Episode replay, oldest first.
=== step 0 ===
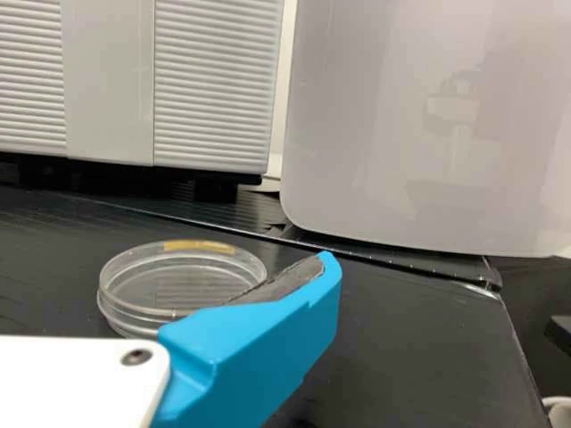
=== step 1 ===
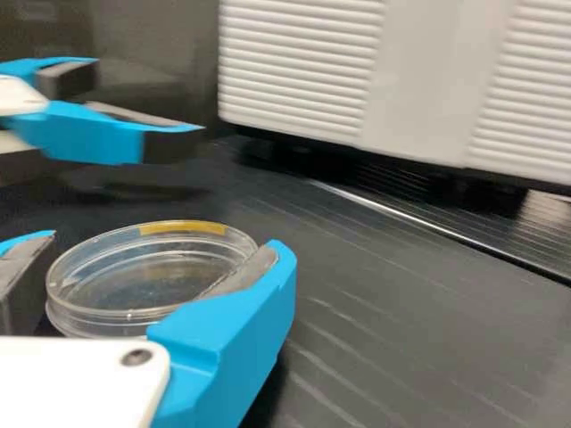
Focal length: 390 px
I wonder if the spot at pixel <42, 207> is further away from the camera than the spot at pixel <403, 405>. Yes
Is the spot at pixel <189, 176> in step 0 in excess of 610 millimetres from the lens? No
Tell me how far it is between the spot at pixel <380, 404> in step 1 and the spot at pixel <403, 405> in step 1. 9 millimetres
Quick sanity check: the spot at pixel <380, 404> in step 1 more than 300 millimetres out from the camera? No
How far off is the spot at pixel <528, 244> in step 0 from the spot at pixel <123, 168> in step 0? 419 millimetres
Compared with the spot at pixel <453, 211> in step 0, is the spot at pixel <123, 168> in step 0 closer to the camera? No
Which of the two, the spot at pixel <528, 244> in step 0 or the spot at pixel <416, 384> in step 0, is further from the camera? The spot at pixel <528, 244> in step 0
